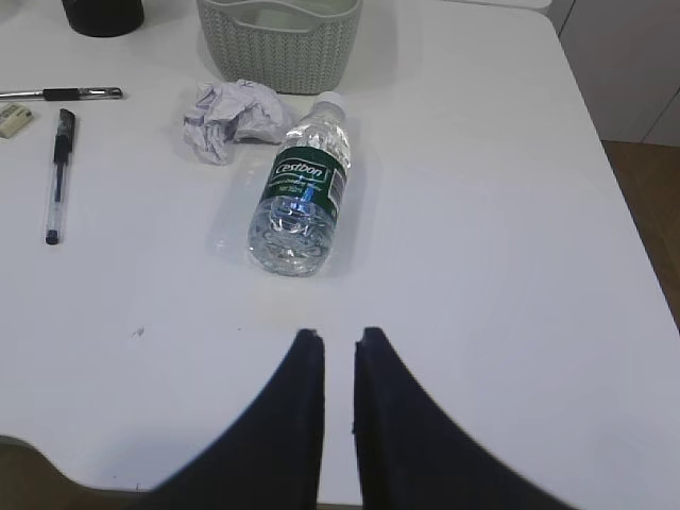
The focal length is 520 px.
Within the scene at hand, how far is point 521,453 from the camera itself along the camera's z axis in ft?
1.070

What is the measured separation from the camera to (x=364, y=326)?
1.221ft

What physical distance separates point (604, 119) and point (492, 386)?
1.427 metres

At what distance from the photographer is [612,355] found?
373mm

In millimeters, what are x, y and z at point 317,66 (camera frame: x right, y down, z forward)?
(-24, -159, 493)

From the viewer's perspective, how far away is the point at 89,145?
460 millimetres

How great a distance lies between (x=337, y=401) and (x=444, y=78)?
0.378 m

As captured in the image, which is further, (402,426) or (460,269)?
(460,269)

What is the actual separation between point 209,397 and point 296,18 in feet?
1.035

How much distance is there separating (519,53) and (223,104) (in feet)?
1.187

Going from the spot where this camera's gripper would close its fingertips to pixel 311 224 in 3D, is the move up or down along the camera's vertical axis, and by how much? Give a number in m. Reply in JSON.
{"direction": "up", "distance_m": 0.033}

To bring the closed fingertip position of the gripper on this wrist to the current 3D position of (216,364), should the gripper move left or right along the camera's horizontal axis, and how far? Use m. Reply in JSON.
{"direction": "left", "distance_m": 0.082}

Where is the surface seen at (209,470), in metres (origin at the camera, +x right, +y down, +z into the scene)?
(-0.017, 0.030, 0.067)

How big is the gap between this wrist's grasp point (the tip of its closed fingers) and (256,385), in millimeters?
236

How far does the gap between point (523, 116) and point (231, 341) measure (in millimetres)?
371

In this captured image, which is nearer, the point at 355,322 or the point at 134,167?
the point at 355,322

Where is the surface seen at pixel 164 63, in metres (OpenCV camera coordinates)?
(-0.184, -0.177, 0.541)

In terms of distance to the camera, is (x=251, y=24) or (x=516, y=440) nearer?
(x=516, y=440)

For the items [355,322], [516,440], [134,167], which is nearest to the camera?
[516,440]

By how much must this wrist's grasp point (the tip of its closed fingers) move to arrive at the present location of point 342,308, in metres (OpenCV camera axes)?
(0.002, 0.028, 0.258)

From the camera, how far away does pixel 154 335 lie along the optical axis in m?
0.355

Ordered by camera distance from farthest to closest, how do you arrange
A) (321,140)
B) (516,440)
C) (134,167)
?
(134,167)
(321,140)
(516,440)

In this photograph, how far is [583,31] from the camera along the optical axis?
4.293ft

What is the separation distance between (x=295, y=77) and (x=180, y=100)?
0.376 ft

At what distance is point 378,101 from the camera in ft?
1.753

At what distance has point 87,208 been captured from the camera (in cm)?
41.6

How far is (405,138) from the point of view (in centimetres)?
50.2
